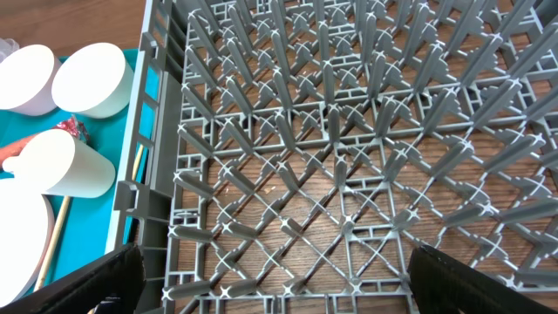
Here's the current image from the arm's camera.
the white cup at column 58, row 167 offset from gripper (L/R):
left by 25 centimetres
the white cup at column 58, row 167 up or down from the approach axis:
down
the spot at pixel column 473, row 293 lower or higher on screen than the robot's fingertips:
lower
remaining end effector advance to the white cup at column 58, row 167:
21 centimetres
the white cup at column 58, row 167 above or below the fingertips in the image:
above
